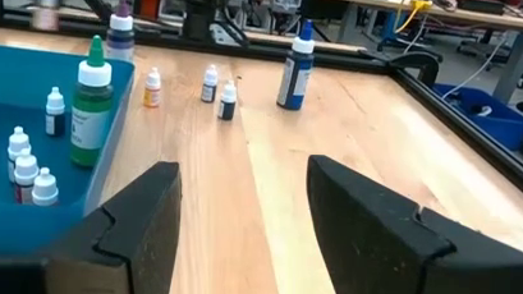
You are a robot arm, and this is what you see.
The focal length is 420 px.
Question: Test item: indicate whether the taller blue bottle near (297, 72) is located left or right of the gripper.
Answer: Measured against the claw, the taller blue bottle near (297, 72) lies right.

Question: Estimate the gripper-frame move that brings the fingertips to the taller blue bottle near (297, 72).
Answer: In the end effector's own frame, reaching the taller blue bottle near (297, 72) takes a move of 10.6 cm to the right, 9.7 cm down and 41.7 cm forward.

